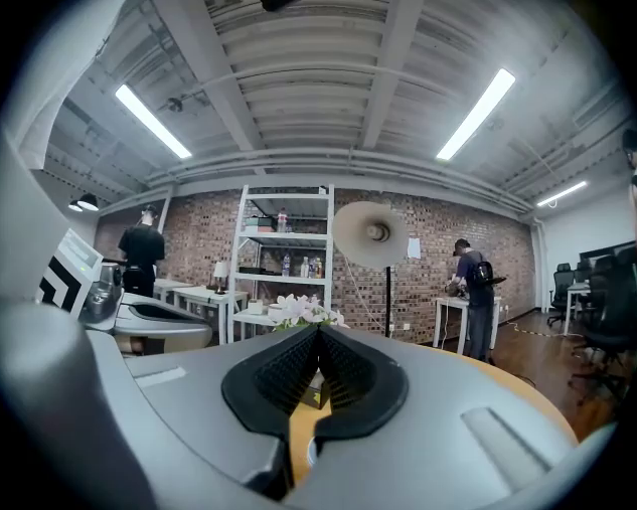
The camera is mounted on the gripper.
The surface at (x=264, y=126) lies at roughly 5.2 ft from the camera.
The depth of the surface at (x=320, y=300) is 6.2 ft.
The range from the camera to the surface at (x=226, y=150) is 6.4 ft.
Looking at the surface at (x=323, y=150) and the surface at (x=224, y=192), what sits nearer the lens is the surface at (x=323, y=150).
